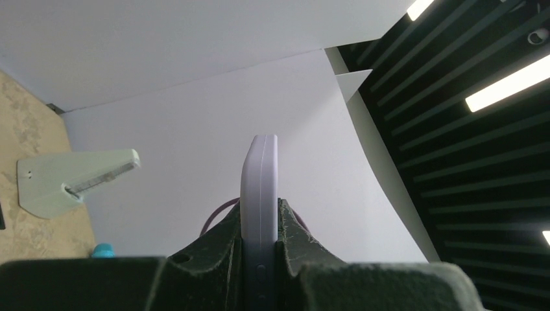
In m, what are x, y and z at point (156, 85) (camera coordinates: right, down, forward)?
(-0.396, -0.233, 0.894)

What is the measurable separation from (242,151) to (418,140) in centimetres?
186.6

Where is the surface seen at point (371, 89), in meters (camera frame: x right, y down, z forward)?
(0.873, -0.654, 2.638)

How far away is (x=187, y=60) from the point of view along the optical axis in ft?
2.756

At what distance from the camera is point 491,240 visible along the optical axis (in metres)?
2.076

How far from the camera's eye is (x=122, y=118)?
871 millimetres

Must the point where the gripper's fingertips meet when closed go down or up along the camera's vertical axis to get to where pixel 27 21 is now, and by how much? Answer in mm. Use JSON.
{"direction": "up", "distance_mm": 293}

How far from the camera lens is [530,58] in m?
1.537

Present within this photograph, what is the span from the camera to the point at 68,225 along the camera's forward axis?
0.629 m

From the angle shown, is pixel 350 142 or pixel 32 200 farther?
pixel 350 142

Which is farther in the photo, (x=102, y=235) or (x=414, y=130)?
(x=414, y=130)

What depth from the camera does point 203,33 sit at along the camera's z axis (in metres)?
0.761

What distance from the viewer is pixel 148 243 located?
0.777 metres

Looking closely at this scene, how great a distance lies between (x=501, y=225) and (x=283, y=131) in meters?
1.942

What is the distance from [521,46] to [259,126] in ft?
5.440

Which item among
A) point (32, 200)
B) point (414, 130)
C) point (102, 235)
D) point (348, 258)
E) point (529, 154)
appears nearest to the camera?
point (32, 200)

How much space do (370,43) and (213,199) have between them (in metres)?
2.257

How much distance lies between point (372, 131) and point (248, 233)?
2.718m

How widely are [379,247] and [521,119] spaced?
143.8 cm

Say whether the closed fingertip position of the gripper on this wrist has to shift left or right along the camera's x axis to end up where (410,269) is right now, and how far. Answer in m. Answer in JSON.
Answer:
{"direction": "right", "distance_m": 0.024}

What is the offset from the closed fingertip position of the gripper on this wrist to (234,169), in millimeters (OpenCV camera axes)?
(-137, 13, 751)

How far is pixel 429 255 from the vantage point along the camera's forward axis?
2.411m

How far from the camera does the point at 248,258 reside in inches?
3.59

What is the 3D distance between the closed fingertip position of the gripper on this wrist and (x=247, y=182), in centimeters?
5.6

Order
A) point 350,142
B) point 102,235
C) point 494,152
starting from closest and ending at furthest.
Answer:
point 102,235 < point 350,142 < point 494,152

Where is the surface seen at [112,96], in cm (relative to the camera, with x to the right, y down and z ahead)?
(-51.7, -18.9, 85.6)

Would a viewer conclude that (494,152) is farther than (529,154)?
Yes
